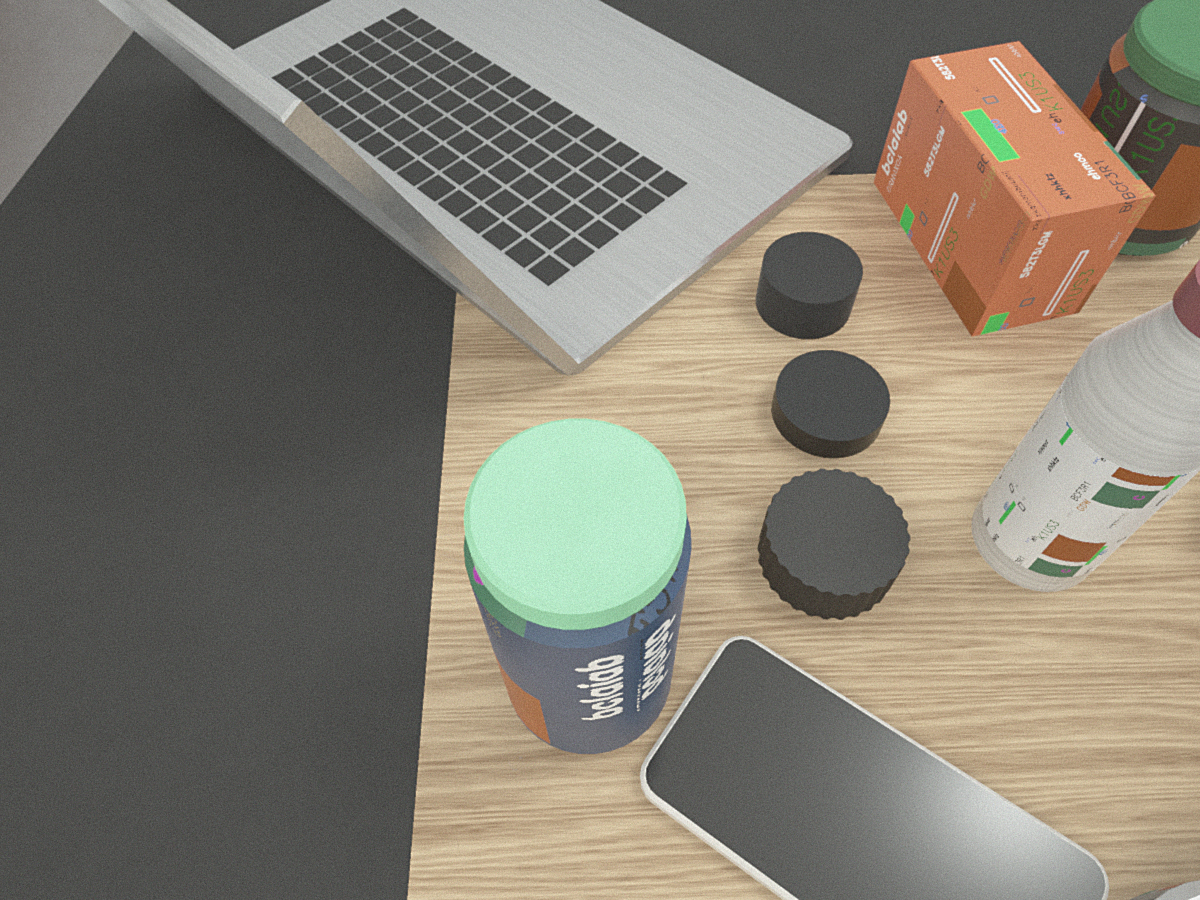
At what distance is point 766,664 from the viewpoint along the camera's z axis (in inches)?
14.07

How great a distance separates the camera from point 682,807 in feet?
1.08

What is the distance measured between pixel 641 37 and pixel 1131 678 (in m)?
0.47

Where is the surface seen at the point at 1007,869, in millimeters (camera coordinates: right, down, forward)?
(146, 150, 315)

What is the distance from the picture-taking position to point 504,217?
497 millimetres

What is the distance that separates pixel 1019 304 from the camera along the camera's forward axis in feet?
1.46

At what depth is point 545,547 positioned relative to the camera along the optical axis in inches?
9.40

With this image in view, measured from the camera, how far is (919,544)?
39.5 centimetres

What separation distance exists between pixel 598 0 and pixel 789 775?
525mm

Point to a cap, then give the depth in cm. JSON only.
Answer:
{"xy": [830, 403], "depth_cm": 41.8}

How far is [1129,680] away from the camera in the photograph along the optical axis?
359mm

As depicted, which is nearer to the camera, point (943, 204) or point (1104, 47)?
point (943, 204)

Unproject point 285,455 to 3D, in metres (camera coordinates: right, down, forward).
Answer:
(-0.153, 0.003, 0.427)

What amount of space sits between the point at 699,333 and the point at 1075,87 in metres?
0.33

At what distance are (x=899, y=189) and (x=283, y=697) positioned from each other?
1.352 ft

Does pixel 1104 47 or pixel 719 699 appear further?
pixel 1104 47

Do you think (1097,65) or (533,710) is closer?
(533,710)

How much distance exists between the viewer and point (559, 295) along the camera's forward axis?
0.46 m
